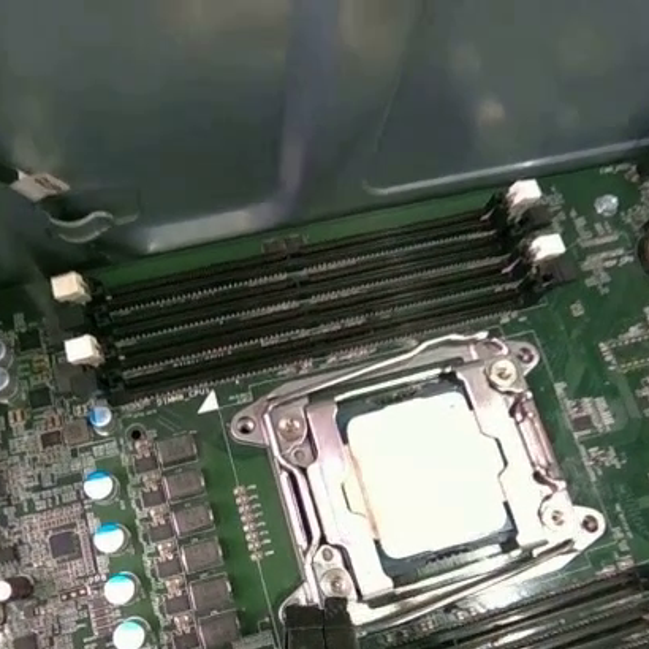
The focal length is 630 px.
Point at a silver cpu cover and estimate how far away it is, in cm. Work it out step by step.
Position in the image: (410, 459)
Edges: (290, 520), (545, 434)
Apparent size = √((545 − 290)² + (520 − 434)²) = 269 px
Real size ≈ 8.3 cm
Depth = focal length × real size ÷ apparent size = 630 × 8.3 ÷ 269 = 19.4 cm
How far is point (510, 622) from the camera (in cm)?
18.0
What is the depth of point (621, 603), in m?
0.18
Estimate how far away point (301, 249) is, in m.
0.21
